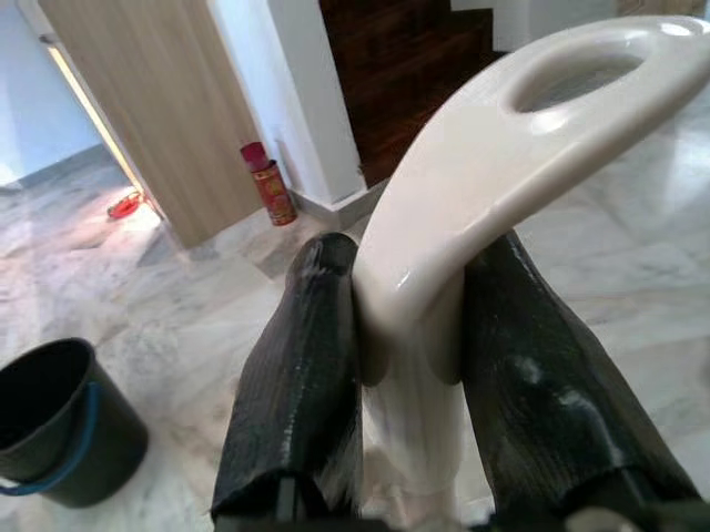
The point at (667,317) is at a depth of 93.7 cm.
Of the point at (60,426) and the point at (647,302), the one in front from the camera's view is the point at (60,426).
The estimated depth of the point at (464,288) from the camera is 7.0 cm.
